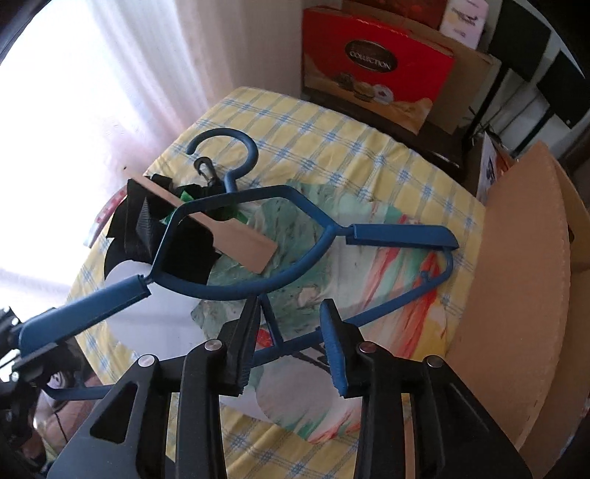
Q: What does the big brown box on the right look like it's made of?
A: Cardboard
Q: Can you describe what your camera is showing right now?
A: A blue hanger is in front of my dark gripper fingers, above a table with a yellow checked cloth, a flat wooden piece, some black material and a colourful printed item, with boxes nearby.
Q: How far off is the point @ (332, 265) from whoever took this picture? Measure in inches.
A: 6.1 in
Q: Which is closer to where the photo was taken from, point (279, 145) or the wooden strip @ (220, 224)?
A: The wooden strip @ (220, 224)
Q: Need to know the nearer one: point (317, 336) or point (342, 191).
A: Point (317, 336)
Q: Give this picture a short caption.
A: Blue hanger over a cluttered table
